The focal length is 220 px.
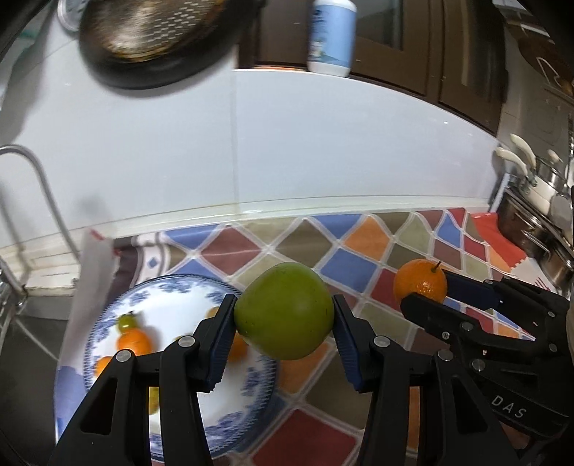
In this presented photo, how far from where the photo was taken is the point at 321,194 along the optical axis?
0.342 m

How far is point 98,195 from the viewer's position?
0.788ft

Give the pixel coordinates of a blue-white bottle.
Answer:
[332,33]

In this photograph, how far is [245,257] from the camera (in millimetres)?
312

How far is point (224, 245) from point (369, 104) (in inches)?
11.46

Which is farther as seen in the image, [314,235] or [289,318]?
[314,235]

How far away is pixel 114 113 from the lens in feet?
0.616

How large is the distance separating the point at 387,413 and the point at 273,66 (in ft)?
1.235

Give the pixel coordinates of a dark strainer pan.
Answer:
(155, 35)

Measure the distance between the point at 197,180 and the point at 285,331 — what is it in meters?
0.251

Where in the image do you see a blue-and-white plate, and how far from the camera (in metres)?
(171, 310), 0.224 metres

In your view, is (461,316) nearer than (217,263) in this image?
Yes

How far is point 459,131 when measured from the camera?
321 mm

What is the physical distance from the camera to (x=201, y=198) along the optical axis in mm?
297

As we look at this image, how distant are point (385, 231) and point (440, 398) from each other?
0.343 m

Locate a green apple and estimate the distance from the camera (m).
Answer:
[284,310], 0.094 m

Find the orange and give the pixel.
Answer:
(420, 281)

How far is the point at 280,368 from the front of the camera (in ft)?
0.617

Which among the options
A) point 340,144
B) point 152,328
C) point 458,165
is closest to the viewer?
point 152,328

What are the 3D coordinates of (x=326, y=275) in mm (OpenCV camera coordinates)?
(53, 57, 293)

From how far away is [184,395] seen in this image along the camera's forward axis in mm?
49

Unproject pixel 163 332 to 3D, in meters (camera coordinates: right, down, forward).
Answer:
(-0.136, 0.108, 0.202)
